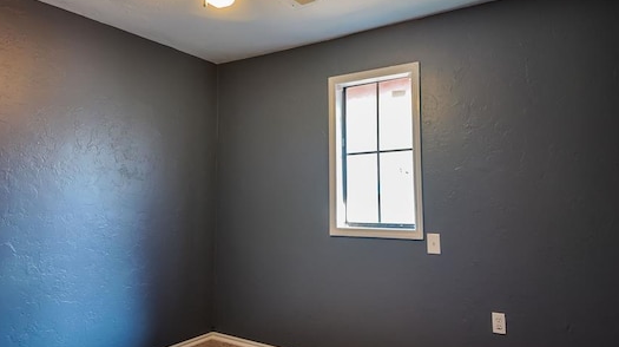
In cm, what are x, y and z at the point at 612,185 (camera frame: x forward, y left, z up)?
(236, -160, -6)

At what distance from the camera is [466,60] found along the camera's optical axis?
9.19ft

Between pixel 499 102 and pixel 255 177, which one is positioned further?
pixel 255 177

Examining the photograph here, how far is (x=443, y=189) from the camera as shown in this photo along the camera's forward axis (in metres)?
2.83

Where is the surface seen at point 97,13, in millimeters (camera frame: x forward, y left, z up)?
(2875, 1402, 1055)

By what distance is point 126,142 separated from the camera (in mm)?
3169

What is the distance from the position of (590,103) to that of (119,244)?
3066 mm

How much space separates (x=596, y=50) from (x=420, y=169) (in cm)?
116

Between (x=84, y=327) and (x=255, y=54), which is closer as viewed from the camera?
(x=84, y=327)

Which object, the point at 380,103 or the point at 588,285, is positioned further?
the point at 380,103

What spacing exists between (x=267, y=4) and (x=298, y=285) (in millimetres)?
2017

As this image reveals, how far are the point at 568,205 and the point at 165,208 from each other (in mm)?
2734

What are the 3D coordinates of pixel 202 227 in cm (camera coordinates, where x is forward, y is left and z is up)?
(374, 91, -45)

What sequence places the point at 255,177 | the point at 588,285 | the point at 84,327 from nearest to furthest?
the point at 588,285 → the point at 84,327 → the point at 255,177

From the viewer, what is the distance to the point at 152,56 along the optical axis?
3378mm

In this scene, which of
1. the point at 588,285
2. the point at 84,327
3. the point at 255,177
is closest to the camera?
the point at 588,285

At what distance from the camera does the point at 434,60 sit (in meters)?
2.91

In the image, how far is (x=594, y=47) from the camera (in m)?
2.44

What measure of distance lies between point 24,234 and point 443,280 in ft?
8.32

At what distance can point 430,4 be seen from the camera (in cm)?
275

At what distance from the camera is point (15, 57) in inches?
101

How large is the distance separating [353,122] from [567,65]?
1.40 metres

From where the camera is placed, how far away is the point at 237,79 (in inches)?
152
